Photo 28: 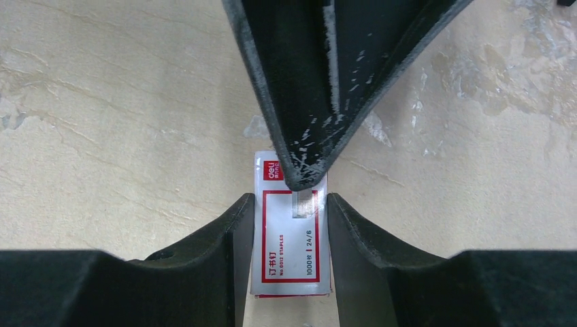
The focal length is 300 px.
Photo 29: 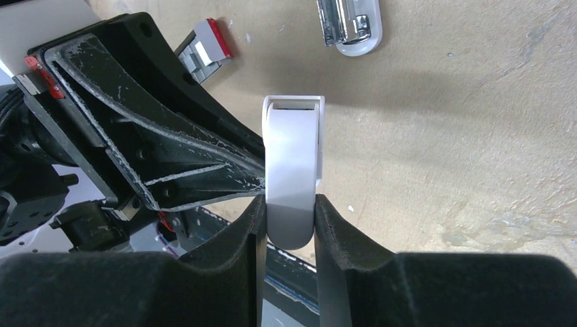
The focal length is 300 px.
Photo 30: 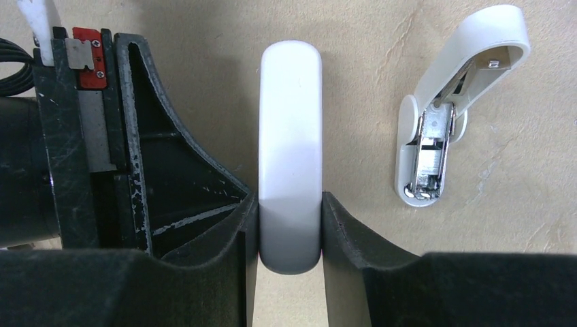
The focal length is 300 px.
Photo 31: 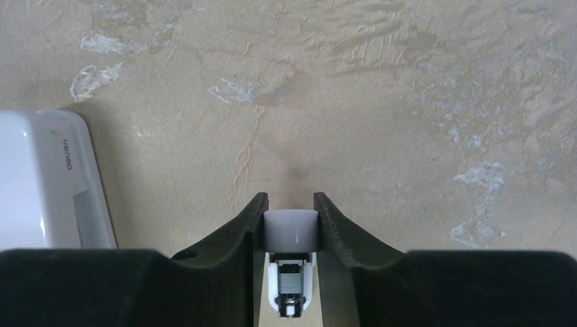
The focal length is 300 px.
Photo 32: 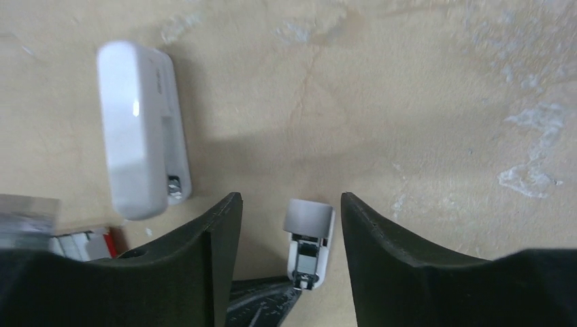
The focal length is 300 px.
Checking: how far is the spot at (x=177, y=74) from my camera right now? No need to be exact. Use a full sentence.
By my estimate, the spot at (x=177, y=74) is 0.20 metres from the camera.
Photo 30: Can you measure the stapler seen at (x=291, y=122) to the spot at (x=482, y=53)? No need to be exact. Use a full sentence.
The distance of the stapler seen at (x=291, y=122) from the spot at (x=482, y=53) is about 0.07 metres.
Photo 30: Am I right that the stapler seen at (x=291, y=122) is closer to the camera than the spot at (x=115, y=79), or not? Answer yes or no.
No.
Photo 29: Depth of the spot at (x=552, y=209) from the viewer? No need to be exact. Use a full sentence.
The distance between the lens and the spot at (x=552, y=209) is 0.16 metres.
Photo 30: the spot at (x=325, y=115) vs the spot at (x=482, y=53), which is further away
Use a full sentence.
Between the spot at (x=325, y=115) and the spot at (x=482, y=53), the object deeper in the scene is the spot at (x=325, y=115).
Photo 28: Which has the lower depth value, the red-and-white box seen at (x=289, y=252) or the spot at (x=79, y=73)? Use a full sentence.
Looking at the red-and-white box seen at (x=289, y=252) and the spot at (x=79, y=73), what sits nearer the lens is the red-and-white box seen at (x=289, y=252).
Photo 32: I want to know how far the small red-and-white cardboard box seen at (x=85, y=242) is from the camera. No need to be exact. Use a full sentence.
The scene depth at the small red-and-white cardboard box seen at (x=85, y=242) is 0.23 metres.
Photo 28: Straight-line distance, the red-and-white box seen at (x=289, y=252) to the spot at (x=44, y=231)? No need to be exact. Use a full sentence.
In the real scene, the red-and-white box seen at (x=289, y=252) and the spot at (x=44, y=231) are separated by 0.14 metres, point to point.
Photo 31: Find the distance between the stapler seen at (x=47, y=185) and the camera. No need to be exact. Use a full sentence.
In camera coordinates, the stapler seen at (x=47, y=185) has a depth of 0.13 metres.
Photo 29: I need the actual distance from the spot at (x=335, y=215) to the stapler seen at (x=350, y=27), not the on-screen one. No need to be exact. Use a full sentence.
The direct distance between the spot at (x=335, y=215) and the stapler seen at (x=350, y=27) works out to 0.11 metres.
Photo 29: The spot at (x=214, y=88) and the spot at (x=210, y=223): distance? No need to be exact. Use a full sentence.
As the crow flies, the spot at (x=214, y=88) to the spot at (x=210, y=223) is 0.22 metres.
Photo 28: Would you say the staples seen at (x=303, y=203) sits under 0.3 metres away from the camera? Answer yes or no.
Yes.
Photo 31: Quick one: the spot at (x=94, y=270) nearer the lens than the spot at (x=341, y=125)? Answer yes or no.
Yes.
